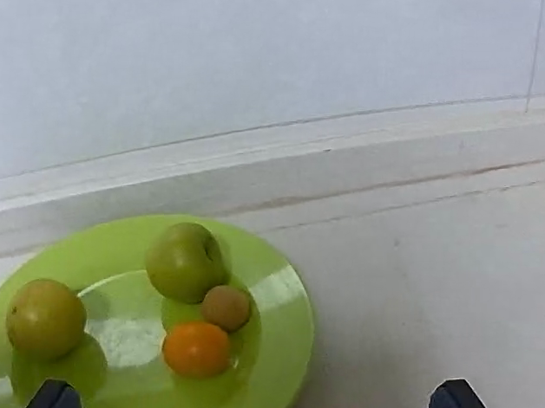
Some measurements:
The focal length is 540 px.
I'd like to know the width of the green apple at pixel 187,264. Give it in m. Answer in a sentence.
It's about 0.049m across.
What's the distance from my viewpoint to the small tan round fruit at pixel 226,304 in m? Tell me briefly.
Somewhere near 0.316m.
